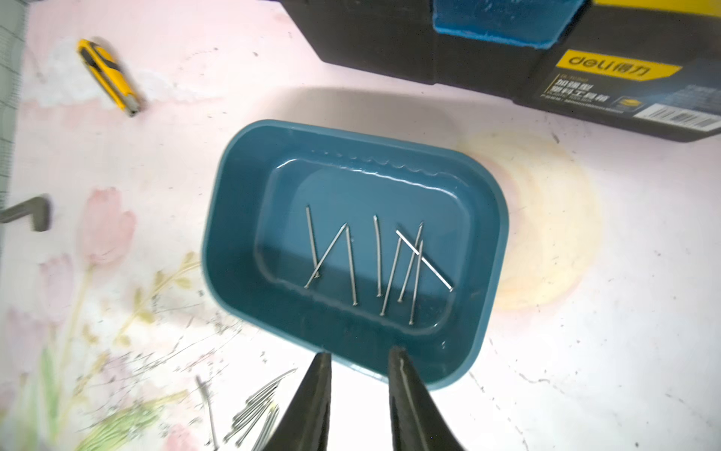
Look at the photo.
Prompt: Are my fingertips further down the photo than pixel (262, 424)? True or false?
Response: false

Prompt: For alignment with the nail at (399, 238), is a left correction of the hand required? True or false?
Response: false

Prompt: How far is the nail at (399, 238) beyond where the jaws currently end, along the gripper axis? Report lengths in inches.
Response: 6.0 in

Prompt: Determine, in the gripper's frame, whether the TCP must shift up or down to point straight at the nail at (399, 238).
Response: down

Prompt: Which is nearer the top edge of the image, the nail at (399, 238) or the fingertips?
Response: the nail at (399, 238)

